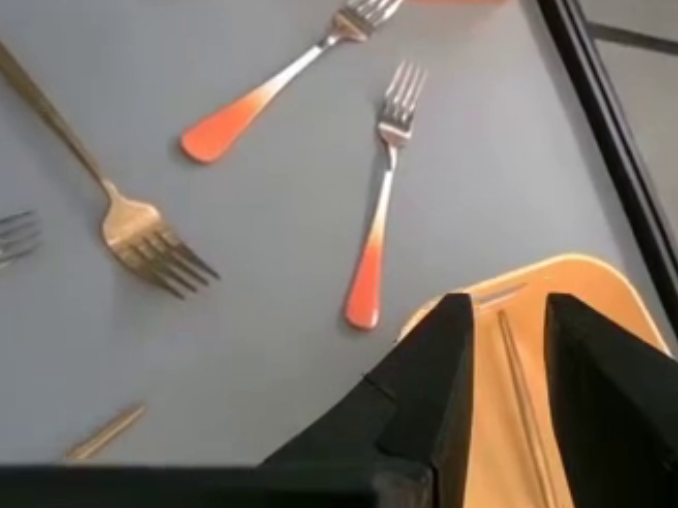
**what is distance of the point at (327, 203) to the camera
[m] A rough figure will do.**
Roughly 0.37 m

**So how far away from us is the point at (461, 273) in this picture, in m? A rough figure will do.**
Roughly 0.38 m

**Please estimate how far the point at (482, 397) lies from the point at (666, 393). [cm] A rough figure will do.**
Roughly 28 cm

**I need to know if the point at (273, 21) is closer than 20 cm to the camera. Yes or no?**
No

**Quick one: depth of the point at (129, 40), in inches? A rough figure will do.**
Roughly 15 in

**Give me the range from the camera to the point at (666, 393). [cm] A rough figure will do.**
Roughly 7 cm

